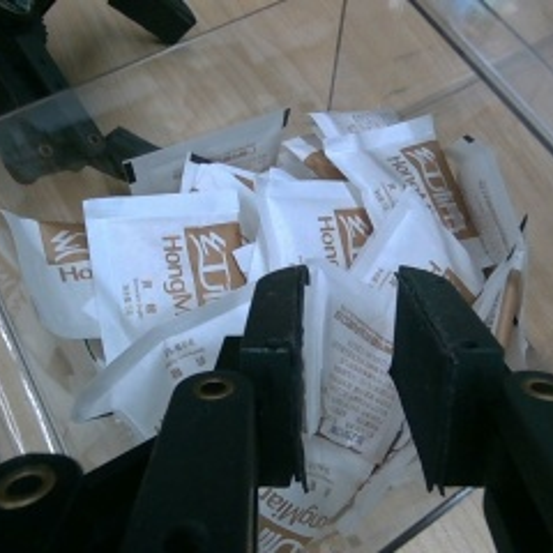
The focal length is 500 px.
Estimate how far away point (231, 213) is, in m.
0.17
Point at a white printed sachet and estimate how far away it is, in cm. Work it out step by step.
Position in the image: (164, 238)
Edge pixels: (98, 280), (233, 262)
Size in the image = √((233 - 98)² + (280 - 262)²) = 136 px
True size ≈ 4.2 cm
Distance = focal length · true size / size in the image = 500 · 4.2 / 136 = 15.4 cm
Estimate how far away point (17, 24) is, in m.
0.19
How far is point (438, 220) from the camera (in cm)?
17.8
